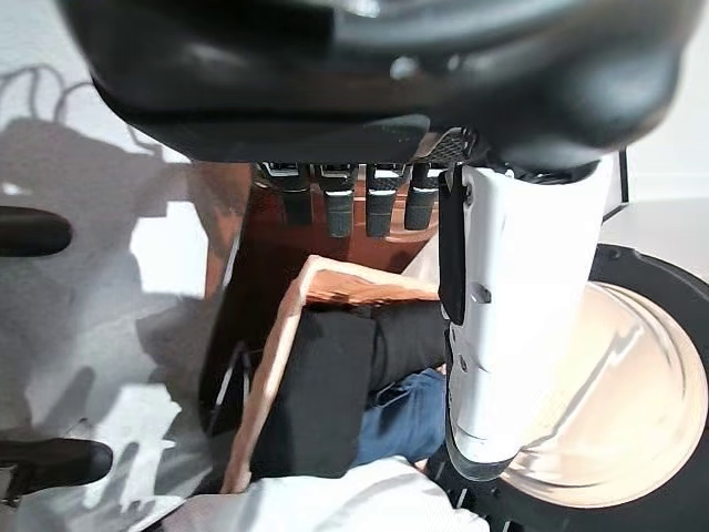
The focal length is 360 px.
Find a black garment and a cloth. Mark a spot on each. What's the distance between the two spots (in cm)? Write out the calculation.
Black garment: at (308, 437), depth ~ 30.7 cm
Cloth: at (348, 509), depth ~ 31.8 cm
Offset in the image plane ~ 7.5 cm
Depth offset = 31.8 - 30.7 = 1.1 cm
Total distance = sqrt(offset in the image plane**2 + depth offset**2) = sqrt(7.5**2 + 1.1**2) = 7.6 cm
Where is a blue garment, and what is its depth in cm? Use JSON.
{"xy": [404, 415], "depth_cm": 35.9}
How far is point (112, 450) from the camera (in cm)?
53.9
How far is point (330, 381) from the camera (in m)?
0.314
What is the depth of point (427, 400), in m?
0.375
